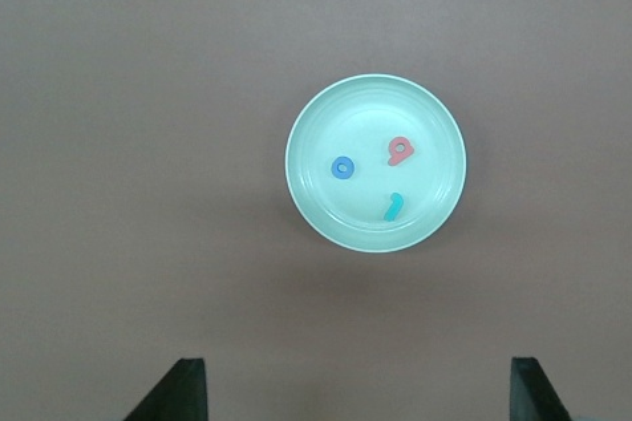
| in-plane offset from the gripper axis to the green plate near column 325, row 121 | 6.5cm left and 8.3cm up |
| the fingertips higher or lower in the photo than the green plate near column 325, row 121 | lower |
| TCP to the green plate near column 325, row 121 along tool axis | 41.8cm |
